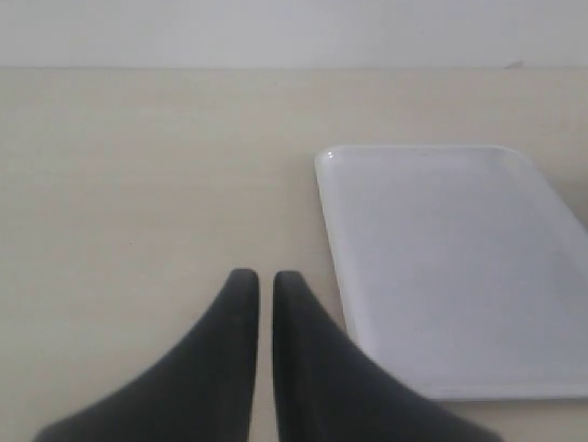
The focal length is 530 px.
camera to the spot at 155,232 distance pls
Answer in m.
Approx. 0.402 metres.

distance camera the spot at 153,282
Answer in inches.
Approx. 14.3 inches.

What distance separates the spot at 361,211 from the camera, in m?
Approx. 0.436 metres.

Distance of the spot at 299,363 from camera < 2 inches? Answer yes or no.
No.

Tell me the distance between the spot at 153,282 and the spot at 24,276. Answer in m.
Approx. 0.088 metres.

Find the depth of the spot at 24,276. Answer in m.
Approx. 0.360 metres.

